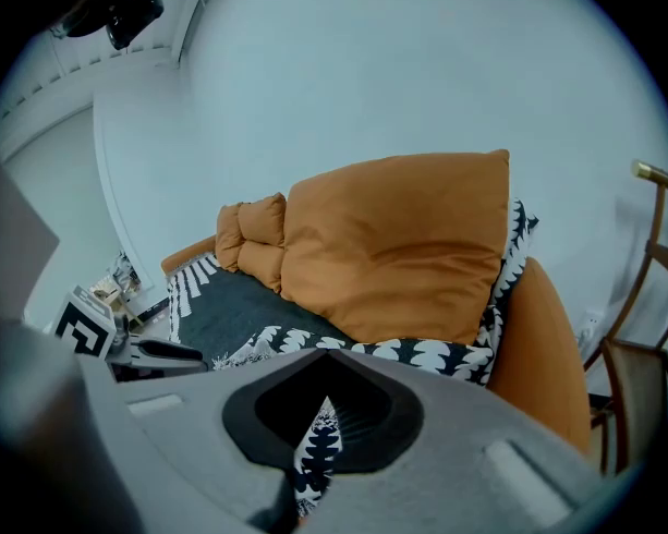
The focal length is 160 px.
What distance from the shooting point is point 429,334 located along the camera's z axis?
0.664 ft

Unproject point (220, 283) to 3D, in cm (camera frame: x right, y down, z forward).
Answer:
(-53.3, 8.0, 68.8)

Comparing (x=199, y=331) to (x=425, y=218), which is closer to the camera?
(x=425, y=218)

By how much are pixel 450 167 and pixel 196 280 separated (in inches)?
45.10

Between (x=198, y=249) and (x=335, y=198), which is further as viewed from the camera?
(x=198, y=249)

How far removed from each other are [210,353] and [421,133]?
2.387 feet

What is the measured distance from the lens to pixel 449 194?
0.631ft

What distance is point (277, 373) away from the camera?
7.0 centimetres

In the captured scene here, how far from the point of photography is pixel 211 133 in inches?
33.24

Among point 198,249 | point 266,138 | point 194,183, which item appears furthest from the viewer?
point 194,183

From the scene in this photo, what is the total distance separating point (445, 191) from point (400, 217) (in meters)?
0.075

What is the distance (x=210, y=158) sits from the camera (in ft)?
3.256

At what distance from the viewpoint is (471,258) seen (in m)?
0.186

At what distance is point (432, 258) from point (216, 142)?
1.438 meters

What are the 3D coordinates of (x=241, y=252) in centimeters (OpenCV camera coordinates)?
(-44.6, -7.1, 73.4)

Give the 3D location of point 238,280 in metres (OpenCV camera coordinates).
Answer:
(-0.432, 0.061, 0.683)

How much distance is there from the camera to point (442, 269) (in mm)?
205

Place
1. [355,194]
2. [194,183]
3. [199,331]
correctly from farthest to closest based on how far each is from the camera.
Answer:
[194,183], [199,331], [355,194]

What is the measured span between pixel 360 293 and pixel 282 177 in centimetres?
57.2

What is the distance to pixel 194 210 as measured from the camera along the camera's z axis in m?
1.357

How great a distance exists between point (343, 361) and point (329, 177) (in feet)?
1.152

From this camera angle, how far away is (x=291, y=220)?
0.444 meters

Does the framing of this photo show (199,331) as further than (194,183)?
No
